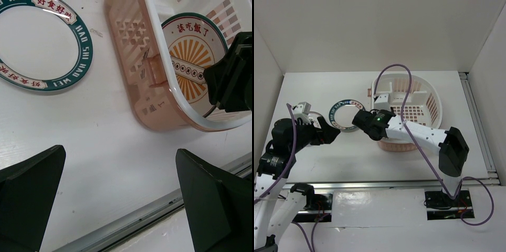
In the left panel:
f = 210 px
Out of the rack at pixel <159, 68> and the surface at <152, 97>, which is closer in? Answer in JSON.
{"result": "rack at pixel <159, 68>"}

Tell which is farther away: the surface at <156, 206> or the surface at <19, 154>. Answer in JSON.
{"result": "surface at <156, 206>"}

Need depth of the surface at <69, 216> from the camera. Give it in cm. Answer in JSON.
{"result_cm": 34.7}

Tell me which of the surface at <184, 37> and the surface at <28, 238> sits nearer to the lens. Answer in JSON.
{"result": "surface at <28, 238>"}

